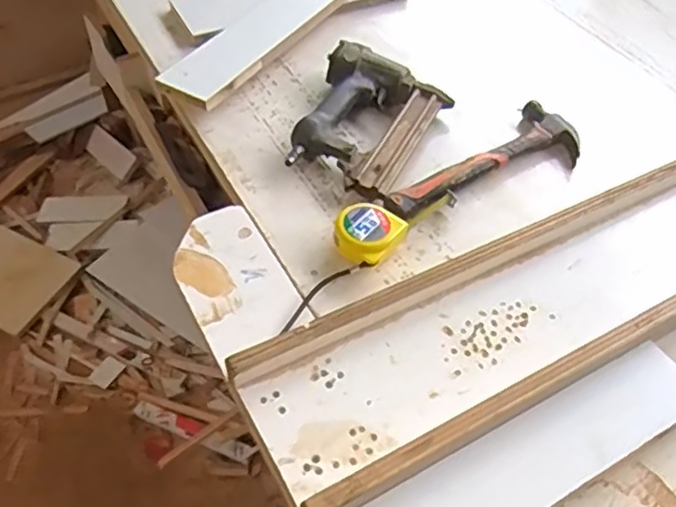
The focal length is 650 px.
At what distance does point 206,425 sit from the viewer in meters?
1.373

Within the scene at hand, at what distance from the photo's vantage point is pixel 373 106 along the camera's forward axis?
0.823 metres

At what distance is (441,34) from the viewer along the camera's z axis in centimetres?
98.5

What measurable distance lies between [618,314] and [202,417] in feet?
3.260

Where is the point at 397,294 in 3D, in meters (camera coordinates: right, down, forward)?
(0.055, 0.039, 0.602)

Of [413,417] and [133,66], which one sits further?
[133,66]

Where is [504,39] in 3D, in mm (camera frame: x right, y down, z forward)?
(251, -322, 969)

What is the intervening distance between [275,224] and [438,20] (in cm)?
49.1

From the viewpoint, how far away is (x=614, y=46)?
0.957 m

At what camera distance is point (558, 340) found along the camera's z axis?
596 mm

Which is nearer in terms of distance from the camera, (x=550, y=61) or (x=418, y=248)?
(x=418, y=248)

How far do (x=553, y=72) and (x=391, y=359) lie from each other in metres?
0.552

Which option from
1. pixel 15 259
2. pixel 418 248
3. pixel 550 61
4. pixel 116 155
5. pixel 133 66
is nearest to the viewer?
pixel 418 248

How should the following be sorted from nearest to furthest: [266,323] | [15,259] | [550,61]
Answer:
[266,323] → [550,61] → [15,259]

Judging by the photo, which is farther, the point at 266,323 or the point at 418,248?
the point at 418,248

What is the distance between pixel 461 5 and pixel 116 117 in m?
1.232

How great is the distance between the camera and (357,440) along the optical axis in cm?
53.2

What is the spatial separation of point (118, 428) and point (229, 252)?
864 millimetres

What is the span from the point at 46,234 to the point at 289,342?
4.405 ft

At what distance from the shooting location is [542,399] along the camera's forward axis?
1.808 ft

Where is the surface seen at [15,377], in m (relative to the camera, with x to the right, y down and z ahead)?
(-0.705, 0.272, 1.439)

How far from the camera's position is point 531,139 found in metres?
0.768

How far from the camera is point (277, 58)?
0.890m
